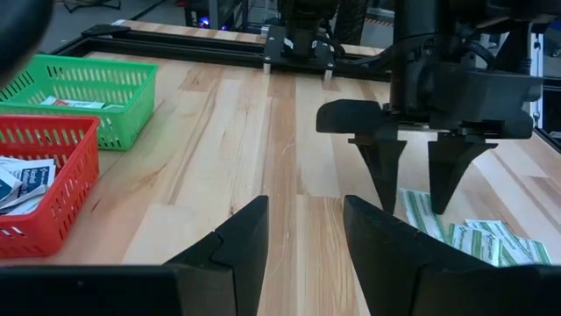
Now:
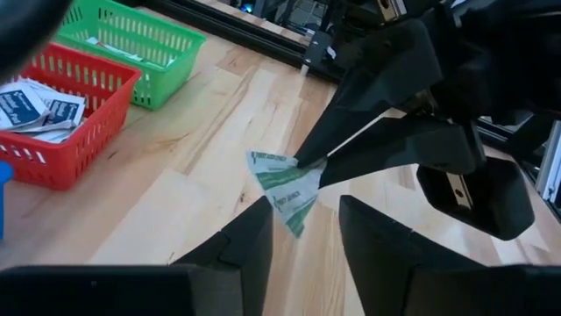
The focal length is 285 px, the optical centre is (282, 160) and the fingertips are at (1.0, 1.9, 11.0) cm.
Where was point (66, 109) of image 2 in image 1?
[37, 175]
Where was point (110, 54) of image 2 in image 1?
[65, 110]
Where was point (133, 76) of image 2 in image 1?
[92, 125]
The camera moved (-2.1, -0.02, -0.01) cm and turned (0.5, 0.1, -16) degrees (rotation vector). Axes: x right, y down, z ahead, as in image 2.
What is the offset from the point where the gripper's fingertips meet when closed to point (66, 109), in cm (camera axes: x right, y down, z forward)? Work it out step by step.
Same point in image 1: (37, 175)
Lens distortion: small
Without the rotation = (37, 175) rotated by (-0.5, -0.1, 16) degrees = (41, 109)
Shift in x = 41 − 66 = -25 px
Pixels from centre = 41 − 282 = -241 px
Depth = (focal length × move right − pixels from centre × move ahead) ÷ shift = (285 × (-2.1) − (-241) × (-0.01)) ÷ (-25) = (-598.5 − 2.41) ÷ (-25) = -600.91 ÷ (-25) = 24.0 cm
Right of the camera ≈ -18.5 cm
Down from the camera ≈ -4.4 cm
From the fingertips = (right, down, depth) − fingertips = (-18.5, -4.4, 24.0) − (1.0, 1.9, 11.0) = (-19.5, -6.3, 13.0) cm
If I closed now, would that point be between the fingertips? no
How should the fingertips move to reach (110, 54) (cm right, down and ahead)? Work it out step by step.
Same point in image 1: (65, 110)
Lens distortion: small
Without the rotation = (65, 110) rotated by (-0.5, -0.1, 16) degrees = (87, 55)
Shift in x = 87 − 110 = -23 px
Pixels from centre = 87 − 282 = -195 px
Depth = (focal length × move right − pixels from centre × move ahead) ÷ shift = (285 × (-2.1) − (-195) × (-0.01)) ÷ (-23) = (-598.5 − 1.95) ÷ (-23) = -600.45 ÷ (-23) = 26.1 cm
Right of the camera ≈ -16.0 cm
Down from the camera ≈ -9.8 cm
From the fingertips = (right, down, depth) − fingertips = (-16.0, -9.8, 26.1) − (1.0, 1.9, 11.0) = (-17.0, -11.7, 15.1) cm
If I closed now, would that point be between the fingertips? no
